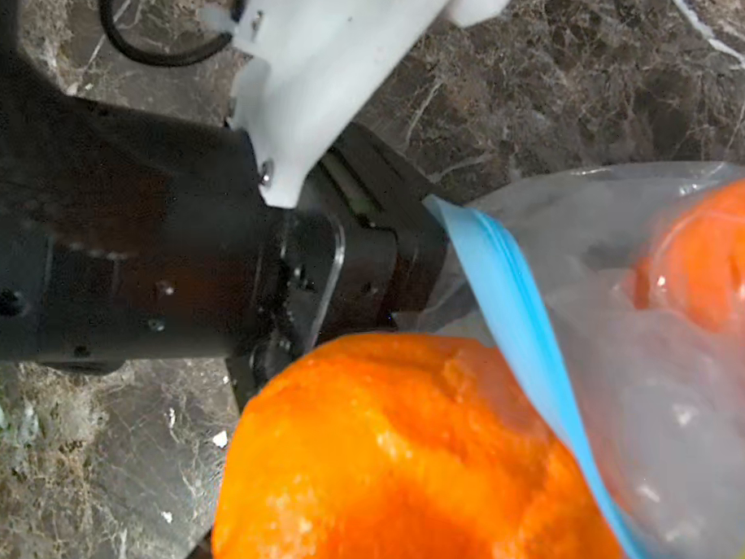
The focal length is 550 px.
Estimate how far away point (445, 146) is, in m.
0.261
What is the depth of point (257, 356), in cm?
13.8
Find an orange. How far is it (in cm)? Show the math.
Position in the image: (417, 556)
Edge pixels: (215, 522), (603, 522)
Size in pixels = 603 - 215 = 388 px
Actual size ≈ 5.9 cm
Depth = focal length · actual size / size in pixels = 550 · 5.9 / 388 = 8.4 cm
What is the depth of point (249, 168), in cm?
13.2
